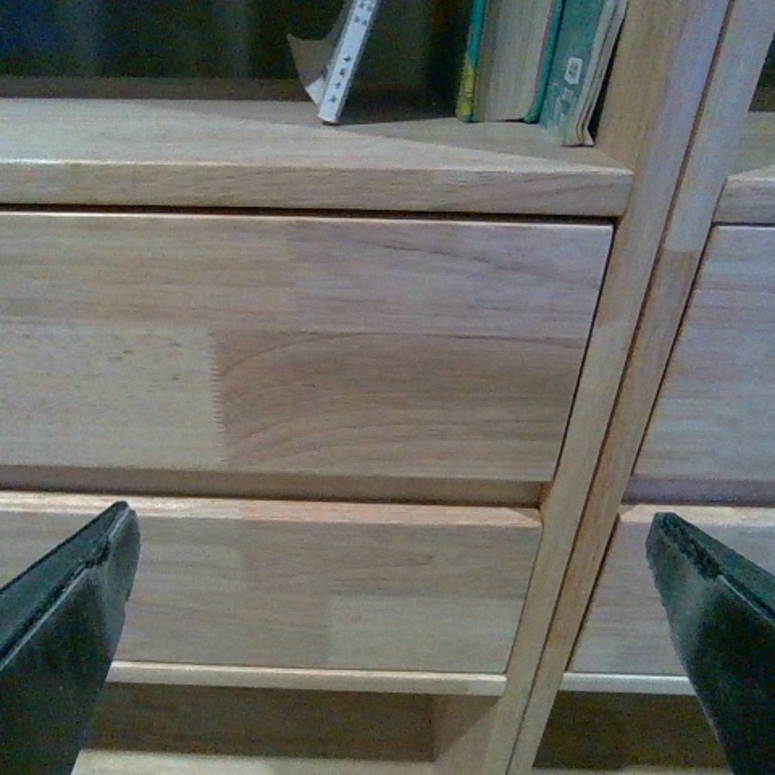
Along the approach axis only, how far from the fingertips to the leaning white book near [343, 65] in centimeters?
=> Estimated 28.2 cm.
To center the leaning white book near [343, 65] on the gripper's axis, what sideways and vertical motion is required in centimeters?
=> Move the gripper 0.4 cm left and 5.3 cm up.
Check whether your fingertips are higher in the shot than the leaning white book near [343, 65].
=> No.
